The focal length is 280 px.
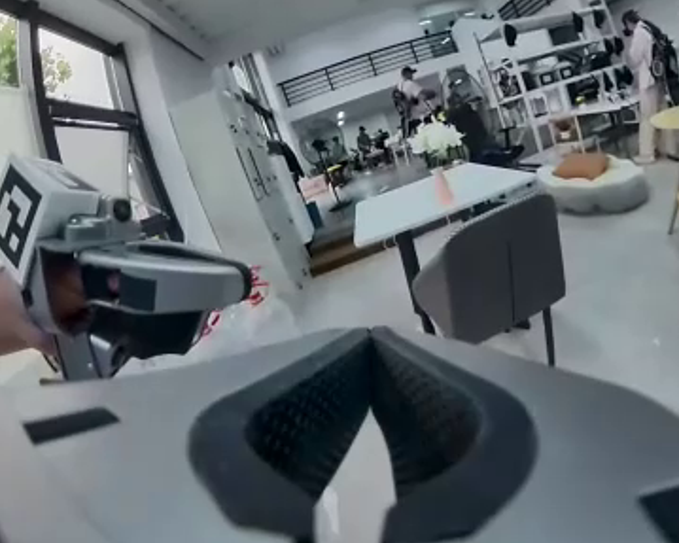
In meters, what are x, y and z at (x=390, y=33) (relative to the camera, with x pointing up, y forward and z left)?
(3.786, 3.470, -0.772)

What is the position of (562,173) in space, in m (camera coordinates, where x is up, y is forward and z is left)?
(0.681, 1.775, -1.779)

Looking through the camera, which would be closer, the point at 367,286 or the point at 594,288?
the point at 594,288

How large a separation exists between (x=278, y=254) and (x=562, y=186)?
225.0cm

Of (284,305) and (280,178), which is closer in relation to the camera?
(284,305)

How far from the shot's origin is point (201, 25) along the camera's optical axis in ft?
7.013

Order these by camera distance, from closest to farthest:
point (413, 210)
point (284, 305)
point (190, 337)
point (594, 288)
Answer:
point (190, 337) → point (413, 210) → point (594, 288) → point (284, 305)

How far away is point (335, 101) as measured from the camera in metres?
3.941

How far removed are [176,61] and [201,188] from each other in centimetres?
132.2

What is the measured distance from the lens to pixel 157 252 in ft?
0.702

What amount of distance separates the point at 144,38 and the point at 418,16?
4.162m

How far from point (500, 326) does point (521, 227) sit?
1.054 feet

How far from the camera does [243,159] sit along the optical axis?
199.0 cm

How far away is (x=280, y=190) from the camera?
9.168 ft

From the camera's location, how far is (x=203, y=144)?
1896 mm

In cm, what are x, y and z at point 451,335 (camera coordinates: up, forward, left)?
(-18.6, 76.7, -29.8)

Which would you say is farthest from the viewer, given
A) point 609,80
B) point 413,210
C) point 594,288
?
point 609,80

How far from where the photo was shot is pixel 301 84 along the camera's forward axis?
390.3 cm

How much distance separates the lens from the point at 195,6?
1.796 meters

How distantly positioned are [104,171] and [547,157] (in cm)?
423.5

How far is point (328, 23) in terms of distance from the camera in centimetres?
244.4

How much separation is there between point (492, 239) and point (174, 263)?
616 millimetres

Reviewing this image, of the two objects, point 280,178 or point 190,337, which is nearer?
point 190,337
